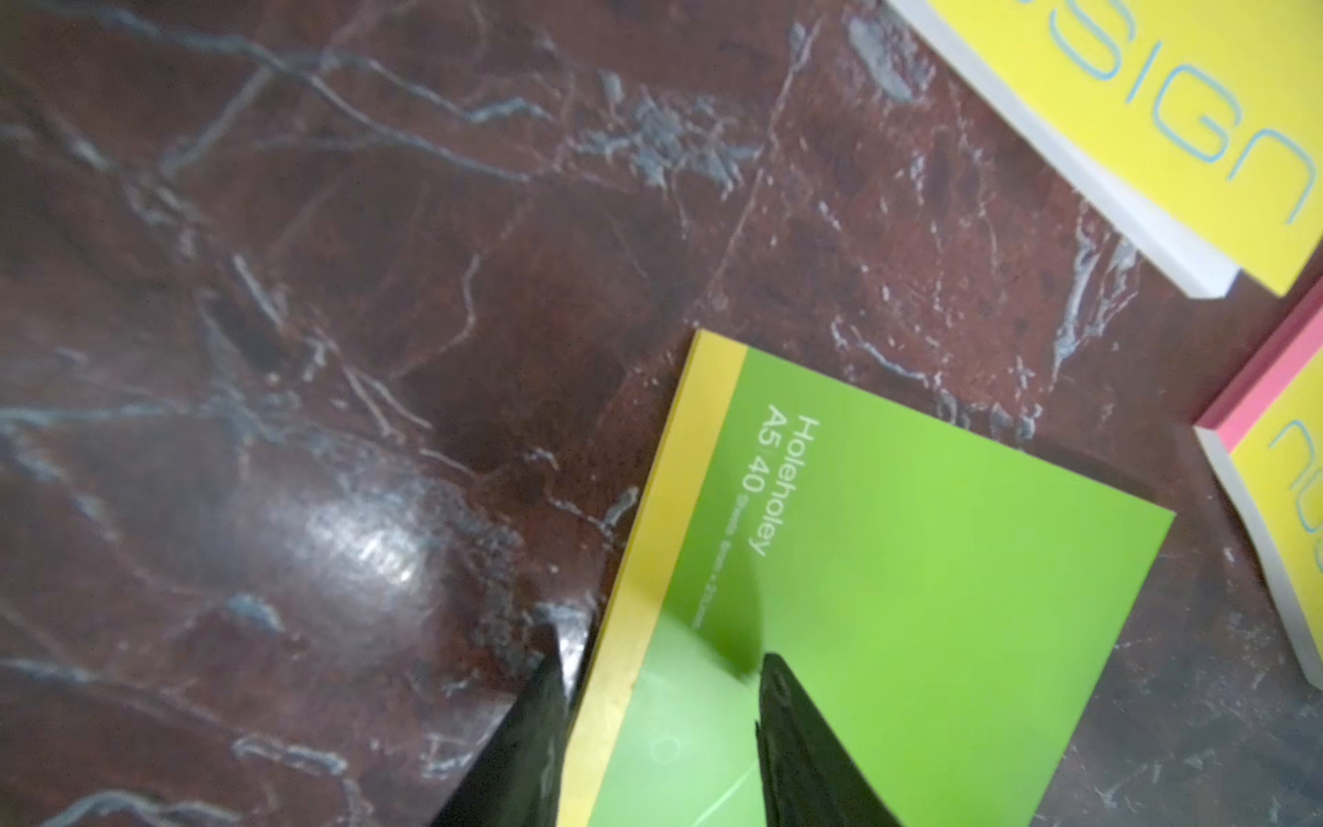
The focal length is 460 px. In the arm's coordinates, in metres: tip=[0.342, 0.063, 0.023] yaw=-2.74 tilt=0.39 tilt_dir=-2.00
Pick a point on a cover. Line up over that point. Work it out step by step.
Cover: at (931, 573)
Spot straight below the gripper: (652, 654)
Gap right in the image ≈ 0.072 m
Gap up in the image ≈ 0.008 m
Image right, in the arm's axes = (cos(yaw), sin(yaw)) = (cos(-2.74), sin(-2.74)) = (-0.920, -0.391)
Image up, in the arm's axes = (-sin(yaw), cos(yaw)) = (0.391, -0.920)
Move = gap right × image right + gap up × image up = 0.072 × (-0.920, -0.391) + 0.008 × (0.391, -0.920) = (-0.063, -0.036) m
Goal = tip + move = (0.342, 0.063) + (-0.063, -0.036) = (0.279, 0.027) m
Distance to move = √((-0.063)² + (-0.036)²) = 0.073 m
Lined up already (within 0.02 m)? 0.073 ≥ 0.02, so no
